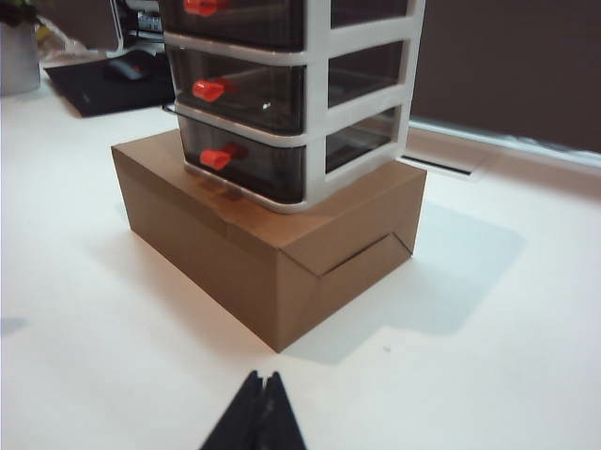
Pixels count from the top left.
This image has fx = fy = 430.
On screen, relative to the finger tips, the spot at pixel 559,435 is lower.
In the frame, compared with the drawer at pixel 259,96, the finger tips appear lower.
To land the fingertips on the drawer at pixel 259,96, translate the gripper 3 cm left, 1 cm up and 22 cm forward.
